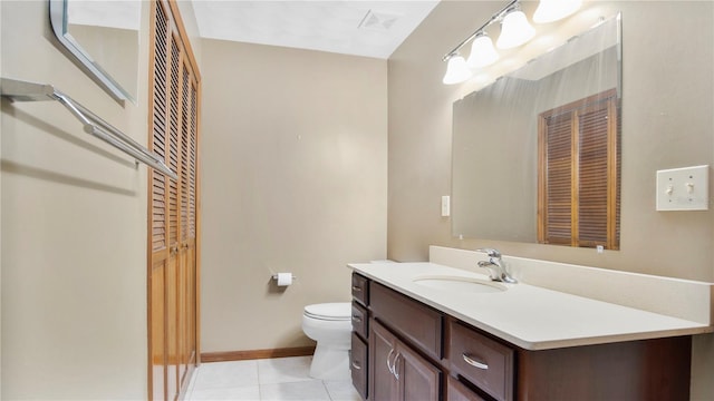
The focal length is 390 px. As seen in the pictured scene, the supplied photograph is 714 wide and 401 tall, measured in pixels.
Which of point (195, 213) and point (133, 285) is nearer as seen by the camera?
point (133, 285)

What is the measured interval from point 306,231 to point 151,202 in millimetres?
1650

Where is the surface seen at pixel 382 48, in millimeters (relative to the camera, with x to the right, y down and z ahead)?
(187, -1135, 2912)

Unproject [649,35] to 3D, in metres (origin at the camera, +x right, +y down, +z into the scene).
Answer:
(0.82, -0.47, 1.10)

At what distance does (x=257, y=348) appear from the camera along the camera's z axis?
9.22ft

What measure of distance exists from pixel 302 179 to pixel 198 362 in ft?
4.74

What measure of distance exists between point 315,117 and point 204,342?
1792mm

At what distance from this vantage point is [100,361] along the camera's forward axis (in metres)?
0.92

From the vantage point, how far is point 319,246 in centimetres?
293

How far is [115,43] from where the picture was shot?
3.20ft

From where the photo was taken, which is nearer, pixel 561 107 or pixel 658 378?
pixel 658 378

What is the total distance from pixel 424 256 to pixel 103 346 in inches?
71.4

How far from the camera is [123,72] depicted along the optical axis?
103 cm

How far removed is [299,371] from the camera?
8.57 feet

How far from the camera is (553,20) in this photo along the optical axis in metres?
1.40

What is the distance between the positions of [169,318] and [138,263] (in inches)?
20.7

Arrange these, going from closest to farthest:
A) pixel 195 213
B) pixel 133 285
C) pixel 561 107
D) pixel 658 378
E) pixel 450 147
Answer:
pixel 658 378 → pixel 133 285 → pixel 561 107 → pixel 450 147 → pixel 195 213

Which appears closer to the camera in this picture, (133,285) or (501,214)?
(133,285)

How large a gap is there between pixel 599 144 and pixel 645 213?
26 cm

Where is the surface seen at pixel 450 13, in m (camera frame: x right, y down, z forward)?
(0.52, -1.03, 2.16)

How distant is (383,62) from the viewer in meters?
3.10

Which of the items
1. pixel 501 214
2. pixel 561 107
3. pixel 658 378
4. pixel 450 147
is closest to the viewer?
pixel 658 378

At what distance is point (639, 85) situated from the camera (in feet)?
3.69
